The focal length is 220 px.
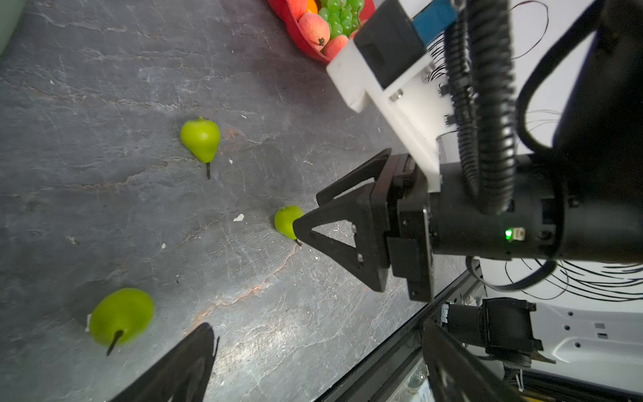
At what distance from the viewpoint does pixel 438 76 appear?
0.123 metres

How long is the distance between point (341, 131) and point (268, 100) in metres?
0.126

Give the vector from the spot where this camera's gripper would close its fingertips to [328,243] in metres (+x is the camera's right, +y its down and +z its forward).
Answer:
(0.007, -0.022, 0.077)

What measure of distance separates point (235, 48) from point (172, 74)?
0.083 m

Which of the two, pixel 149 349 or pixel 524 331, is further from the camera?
pixel 524 331

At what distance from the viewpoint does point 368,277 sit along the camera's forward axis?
150mm

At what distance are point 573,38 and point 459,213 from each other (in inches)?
3.13

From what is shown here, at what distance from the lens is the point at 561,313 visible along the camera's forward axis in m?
0.302

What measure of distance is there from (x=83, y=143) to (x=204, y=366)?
17.3cm

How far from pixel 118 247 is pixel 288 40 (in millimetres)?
304

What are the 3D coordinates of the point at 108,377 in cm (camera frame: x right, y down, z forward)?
(-13.6, 10.5, 14.5)

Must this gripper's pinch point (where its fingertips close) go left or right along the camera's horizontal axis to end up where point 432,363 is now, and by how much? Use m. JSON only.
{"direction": "right", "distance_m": 0.043}

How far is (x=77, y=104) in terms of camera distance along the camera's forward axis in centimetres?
16.0

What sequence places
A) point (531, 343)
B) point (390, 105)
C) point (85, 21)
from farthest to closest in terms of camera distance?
point (531, 343) → point (85, 21) → point (390, 105)

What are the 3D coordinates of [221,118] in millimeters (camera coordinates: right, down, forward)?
(-100, -81, 229)

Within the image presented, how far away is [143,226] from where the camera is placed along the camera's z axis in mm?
171

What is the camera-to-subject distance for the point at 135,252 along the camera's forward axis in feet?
0.542

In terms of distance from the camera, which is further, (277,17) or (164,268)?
(277,17)

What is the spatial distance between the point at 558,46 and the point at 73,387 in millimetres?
303

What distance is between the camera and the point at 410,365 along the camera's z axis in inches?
13.57

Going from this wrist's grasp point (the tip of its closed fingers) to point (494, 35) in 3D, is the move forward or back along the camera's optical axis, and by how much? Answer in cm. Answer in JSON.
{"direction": "back", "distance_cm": 3.3}

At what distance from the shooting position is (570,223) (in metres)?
0.106

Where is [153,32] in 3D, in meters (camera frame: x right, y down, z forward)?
(-0.149, -0.144, 0.202)

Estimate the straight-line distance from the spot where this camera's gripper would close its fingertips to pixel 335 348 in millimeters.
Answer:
205

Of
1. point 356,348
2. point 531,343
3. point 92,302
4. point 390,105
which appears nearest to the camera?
point 390,105

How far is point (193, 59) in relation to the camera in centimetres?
22.1

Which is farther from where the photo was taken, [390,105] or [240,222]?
[240,222]
